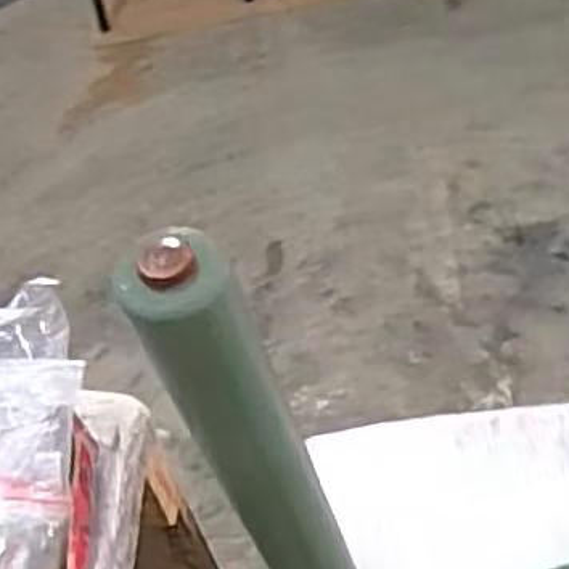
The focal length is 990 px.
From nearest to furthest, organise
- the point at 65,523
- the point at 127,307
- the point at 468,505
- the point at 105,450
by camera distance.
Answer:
the point at 127,307, the point at 65,523, the point at 105,450, the point at 468,505

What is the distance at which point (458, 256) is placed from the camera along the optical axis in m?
1.90

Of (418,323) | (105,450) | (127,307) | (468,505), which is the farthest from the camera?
(418,323)

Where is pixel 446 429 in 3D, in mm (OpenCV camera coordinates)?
(138, 125, 848)

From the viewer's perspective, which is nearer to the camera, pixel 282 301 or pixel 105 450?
pixel 105 450

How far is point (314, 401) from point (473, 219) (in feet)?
1.66

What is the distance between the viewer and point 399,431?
85.3cm

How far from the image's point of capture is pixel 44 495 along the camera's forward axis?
596 millimetres

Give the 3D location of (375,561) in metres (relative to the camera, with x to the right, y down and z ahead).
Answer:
(0.070, 0.213, 0.754)

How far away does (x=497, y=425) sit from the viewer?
0.85 meters

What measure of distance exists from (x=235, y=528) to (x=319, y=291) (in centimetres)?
54.7

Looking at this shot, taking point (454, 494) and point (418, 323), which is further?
point (418, 323)

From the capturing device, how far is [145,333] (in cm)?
32.2

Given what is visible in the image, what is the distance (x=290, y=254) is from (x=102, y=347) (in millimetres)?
421

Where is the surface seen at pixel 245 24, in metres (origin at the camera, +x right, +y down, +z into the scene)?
(-0.103, -0.667, 2.579)

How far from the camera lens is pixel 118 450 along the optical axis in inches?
27.10

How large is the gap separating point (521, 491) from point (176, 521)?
27.9cm

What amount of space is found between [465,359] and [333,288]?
1.032 feet

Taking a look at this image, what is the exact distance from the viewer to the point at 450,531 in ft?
2.55

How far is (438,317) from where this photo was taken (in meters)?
1.83

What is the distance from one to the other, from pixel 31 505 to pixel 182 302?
330mm

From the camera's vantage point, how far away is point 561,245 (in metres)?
1.86

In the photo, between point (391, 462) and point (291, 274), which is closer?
point (391, 462)
